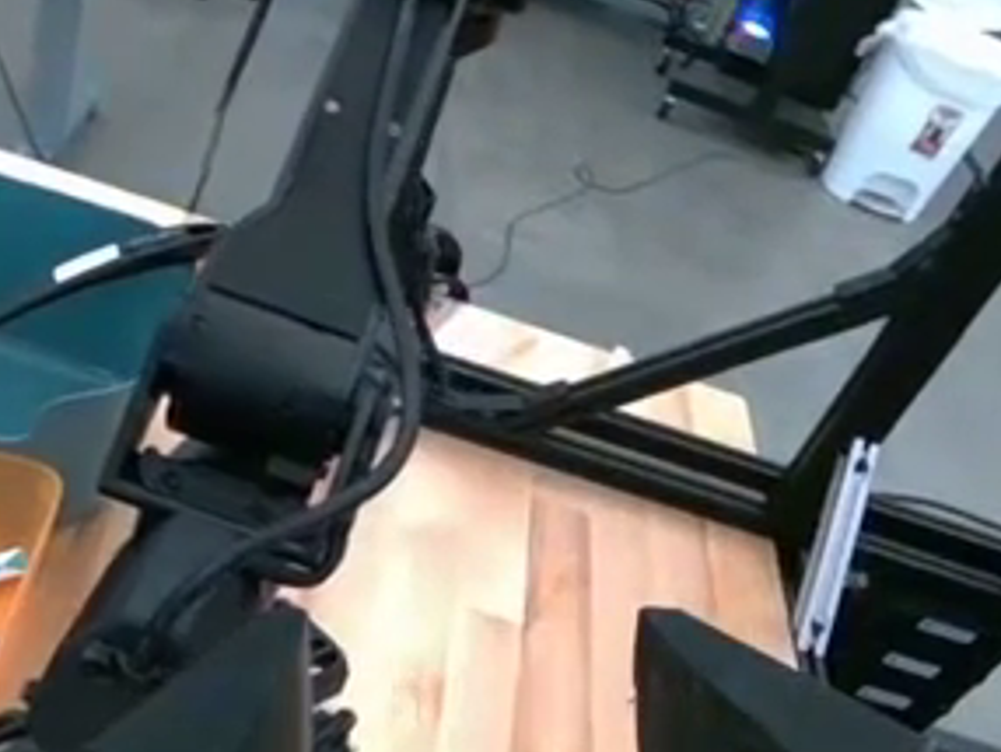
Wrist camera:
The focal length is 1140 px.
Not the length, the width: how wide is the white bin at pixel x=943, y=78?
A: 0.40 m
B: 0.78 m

A

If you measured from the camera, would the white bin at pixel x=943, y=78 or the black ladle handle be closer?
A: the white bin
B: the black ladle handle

B

